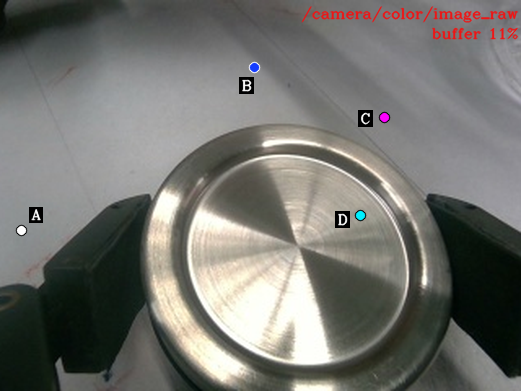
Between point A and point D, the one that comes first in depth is point D.
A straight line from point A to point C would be 0.128 m long.
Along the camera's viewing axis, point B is 0.143 m out.
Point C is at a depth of 0.131 m.
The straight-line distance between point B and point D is 0.088 m.
